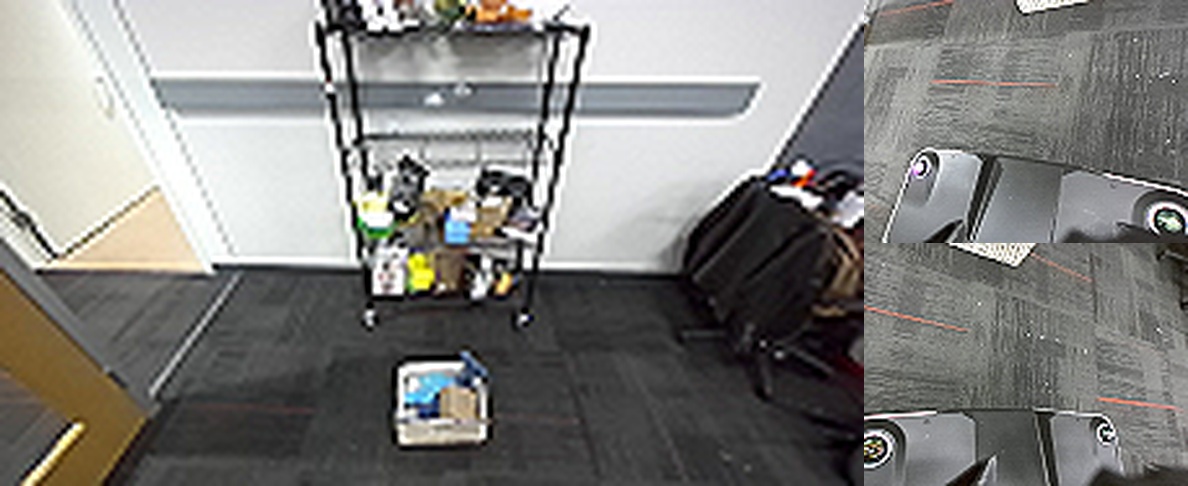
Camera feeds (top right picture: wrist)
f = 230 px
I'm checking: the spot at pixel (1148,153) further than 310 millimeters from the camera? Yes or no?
Yes.
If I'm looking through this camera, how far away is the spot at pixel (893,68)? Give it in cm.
Roughly 117.6 centimeters.
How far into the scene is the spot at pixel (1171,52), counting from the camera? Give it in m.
Roughly 0.699 meters.
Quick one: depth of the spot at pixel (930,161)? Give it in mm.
Roughly 558 millimeters.
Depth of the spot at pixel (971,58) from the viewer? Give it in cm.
Roughly 98.6 centimeters.
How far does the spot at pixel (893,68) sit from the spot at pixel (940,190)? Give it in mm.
Roughly 958 millimeters.
